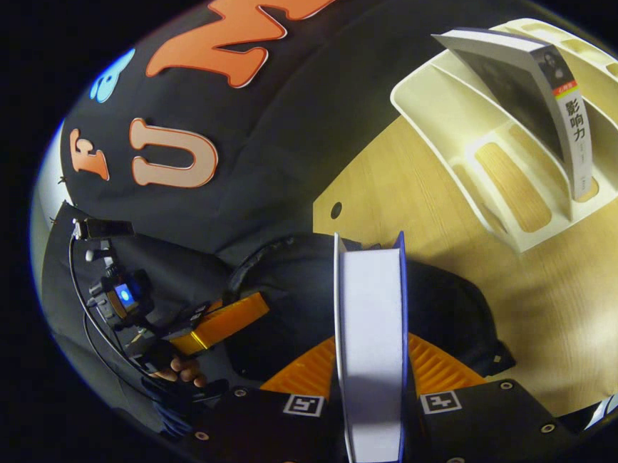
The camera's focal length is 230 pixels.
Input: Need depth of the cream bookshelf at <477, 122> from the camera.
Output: roughly 243 mm
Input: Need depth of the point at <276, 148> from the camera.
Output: roughly 567 mm
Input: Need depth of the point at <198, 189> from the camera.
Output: roughly 663 mm
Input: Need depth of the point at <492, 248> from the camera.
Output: roughly 232 mm
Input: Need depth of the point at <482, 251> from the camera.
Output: roughly 245 mm
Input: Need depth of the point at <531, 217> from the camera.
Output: roughly 184 mm
